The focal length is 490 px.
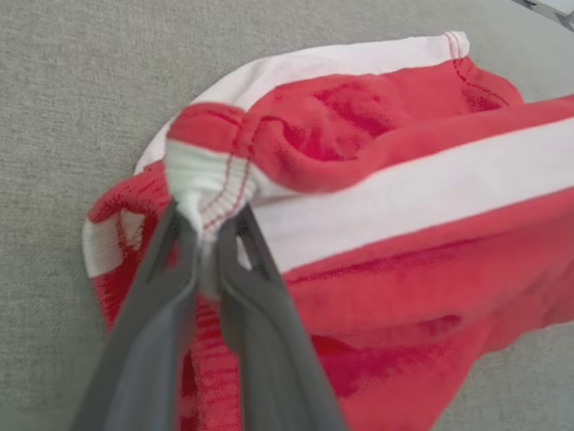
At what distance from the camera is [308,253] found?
12.2 centimetres

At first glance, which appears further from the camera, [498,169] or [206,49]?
[206,49]

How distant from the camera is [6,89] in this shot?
15.3cm

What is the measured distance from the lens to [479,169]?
155 millimetres

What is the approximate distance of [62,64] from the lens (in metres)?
0.171

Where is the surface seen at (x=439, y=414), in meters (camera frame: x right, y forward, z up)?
(0.057, 0.207, -0.076)

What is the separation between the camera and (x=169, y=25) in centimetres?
21.1

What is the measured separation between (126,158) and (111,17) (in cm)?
7.0

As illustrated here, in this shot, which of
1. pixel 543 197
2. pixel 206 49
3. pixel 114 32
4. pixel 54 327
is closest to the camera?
pixel 54 327

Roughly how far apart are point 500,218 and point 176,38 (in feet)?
0.486

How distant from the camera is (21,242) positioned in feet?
0.458

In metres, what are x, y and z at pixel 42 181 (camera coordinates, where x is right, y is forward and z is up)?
(-0.082, 0.150, 0.011)

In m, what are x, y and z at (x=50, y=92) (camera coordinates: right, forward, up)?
(-0.087, 0.163, 0.045)

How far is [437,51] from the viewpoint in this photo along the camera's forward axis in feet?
1.072

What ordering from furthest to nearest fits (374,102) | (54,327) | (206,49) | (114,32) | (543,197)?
(374,102), (206,49), (114,32), (543,197), (54,327)

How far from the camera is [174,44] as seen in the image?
20.8 centimetres

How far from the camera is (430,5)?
1.274ft

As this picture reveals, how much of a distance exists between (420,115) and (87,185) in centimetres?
19.0

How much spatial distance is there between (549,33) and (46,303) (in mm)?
552

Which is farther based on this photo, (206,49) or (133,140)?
(206,49)

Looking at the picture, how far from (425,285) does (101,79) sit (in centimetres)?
13.7

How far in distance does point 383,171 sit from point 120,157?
93 millimetres

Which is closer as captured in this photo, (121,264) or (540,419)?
(121,264)
